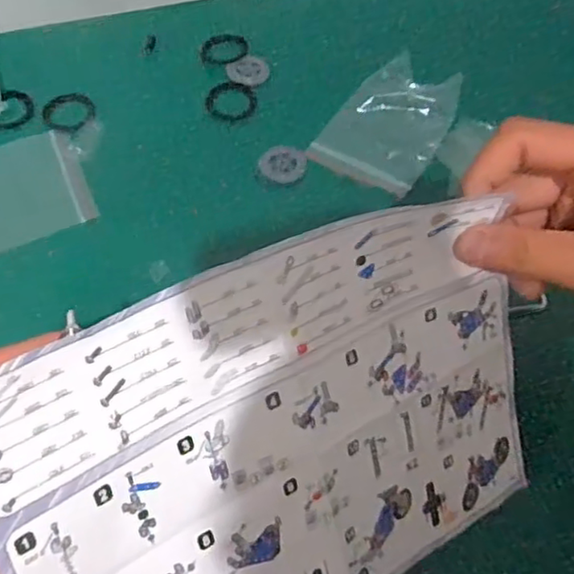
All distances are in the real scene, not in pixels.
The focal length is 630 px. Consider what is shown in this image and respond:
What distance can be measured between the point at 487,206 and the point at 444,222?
0.78 inches

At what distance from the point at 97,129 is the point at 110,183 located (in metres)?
0.054

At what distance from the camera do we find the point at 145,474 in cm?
22.0

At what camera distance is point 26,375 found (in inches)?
7.48

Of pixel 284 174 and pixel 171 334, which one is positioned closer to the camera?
pixel 171 334

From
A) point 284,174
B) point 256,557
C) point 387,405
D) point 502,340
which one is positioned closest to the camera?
point 256,557

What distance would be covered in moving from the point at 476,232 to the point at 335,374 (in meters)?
0.088

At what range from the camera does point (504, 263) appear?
276 millimetres

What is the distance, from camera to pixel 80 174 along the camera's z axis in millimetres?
424

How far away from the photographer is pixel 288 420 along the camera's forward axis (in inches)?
9.75

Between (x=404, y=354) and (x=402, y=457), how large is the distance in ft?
0.154

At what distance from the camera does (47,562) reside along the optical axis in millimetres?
202

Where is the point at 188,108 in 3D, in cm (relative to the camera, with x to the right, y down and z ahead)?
(-7.3, -13.4, 46.3)

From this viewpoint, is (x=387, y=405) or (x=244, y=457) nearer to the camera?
(x=244, y=457)

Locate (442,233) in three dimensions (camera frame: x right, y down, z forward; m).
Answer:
(0.067, -0.023, 0.275)

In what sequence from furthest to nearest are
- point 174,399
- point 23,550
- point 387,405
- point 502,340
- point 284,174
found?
point 284,174 > point 502,340 > point 387,405 > point 174,399 > point 23,550

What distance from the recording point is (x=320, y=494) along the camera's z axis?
10.23 inches

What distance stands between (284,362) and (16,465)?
0.098 metres

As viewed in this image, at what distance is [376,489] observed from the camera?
0.281 meters

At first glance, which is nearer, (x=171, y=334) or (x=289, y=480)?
(x=171, y=334)

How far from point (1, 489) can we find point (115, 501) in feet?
0.126

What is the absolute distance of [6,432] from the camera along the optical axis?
0.190m

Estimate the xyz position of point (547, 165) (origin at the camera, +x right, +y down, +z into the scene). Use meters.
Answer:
(0.110, -0.051, 0.268)
